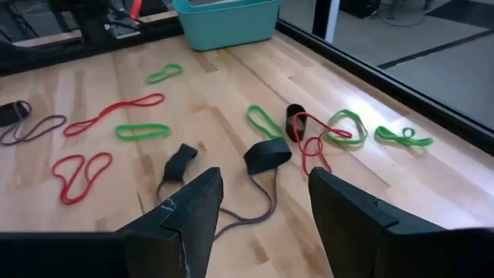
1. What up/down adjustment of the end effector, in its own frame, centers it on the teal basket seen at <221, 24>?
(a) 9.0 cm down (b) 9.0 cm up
(b)
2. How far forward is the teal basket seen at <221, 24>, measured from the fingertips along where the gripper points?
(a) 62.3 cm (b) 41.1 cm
(b)
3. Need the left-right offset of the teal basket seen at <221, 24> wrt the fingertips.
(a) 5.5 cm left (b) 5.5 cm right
(a)
